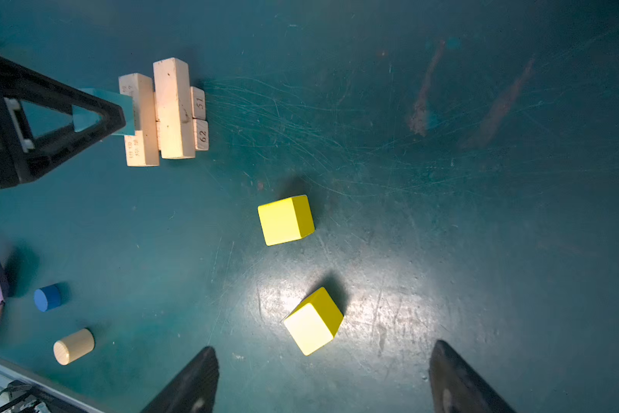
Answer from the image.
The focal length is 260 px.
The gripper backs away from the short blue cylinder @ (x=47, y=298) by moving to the right.
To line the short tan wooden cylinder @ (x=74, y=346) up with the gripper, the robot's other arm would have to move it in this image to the right.
